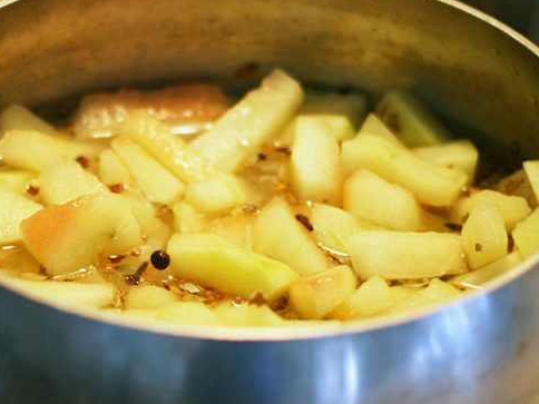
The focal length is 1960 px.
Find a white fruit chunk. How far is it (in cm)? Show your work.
Location: (152, 102)
Edge pixels: (75, 117), (228, 101)
Size in pixels = sqrt((228 - 75)^2 + (117 - 101)^2) = 154 px
Real size: about 5.2 cm
Distance = focal length * real size / size in pixels = 1960 * 5.2 / 154 = 66.2 cm
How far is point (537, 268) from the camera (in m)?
0.498
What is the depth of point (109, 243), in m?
0.578
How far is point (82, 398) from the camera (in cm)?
48.2
